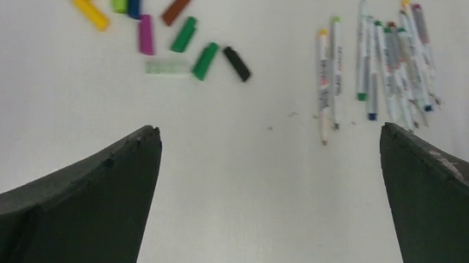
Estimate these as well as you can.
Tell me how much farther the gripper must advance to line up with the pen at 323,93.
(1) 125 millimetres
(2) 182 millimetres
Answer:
(2) 182 millimetres
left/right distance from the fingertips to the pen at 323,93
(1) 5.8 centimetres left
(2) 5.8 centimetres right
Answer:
(2) 5.8 centimetres right
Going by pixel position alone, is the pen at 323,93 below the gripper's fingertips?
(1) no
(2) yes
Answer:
(1) no
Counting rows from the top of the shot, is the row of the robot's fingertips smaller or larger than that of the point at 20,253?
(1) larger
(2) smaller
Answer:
(2) smaller
